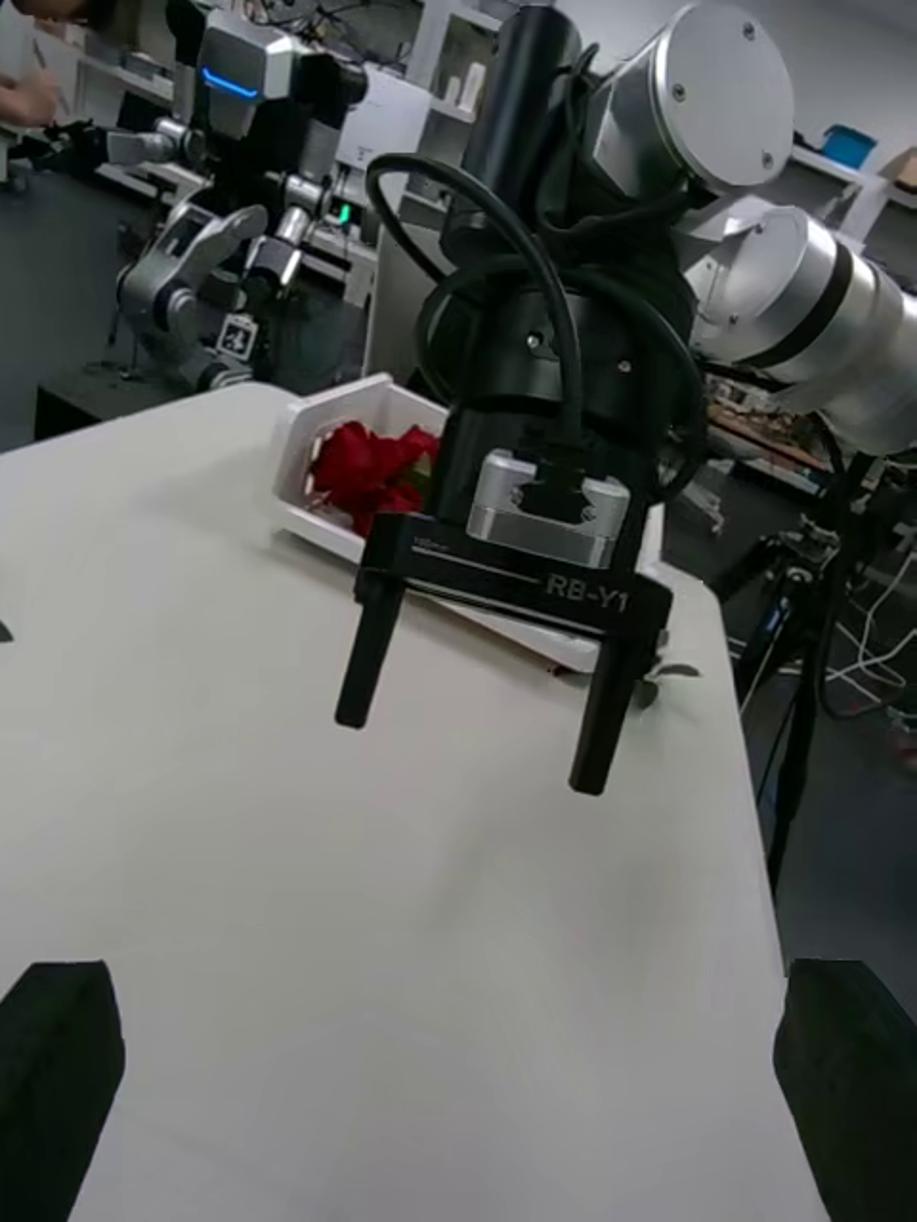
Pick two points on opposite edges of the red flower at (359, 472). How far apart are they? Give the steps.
Actual span ≈ 10.2 cm
Edges: (316, 460), (417, 488)
Span in the image = √((417 − 316)² + (488 − 460)²) = 105 px
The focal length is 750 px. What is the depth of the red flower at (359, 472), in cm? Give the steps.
Depth = focal length × actual span / span in the image = 750 × 10.2 / 105 = 72.9 cm
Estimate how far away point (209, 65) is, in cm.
184.6
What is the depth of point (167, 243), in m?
2.031
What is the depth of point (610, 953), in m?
0.443
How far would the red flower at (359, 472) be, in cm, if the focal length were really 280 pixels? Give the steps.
Depth = focal length × actual span / span in the image = 280 × 10.2 / 105 = 27.2 cm
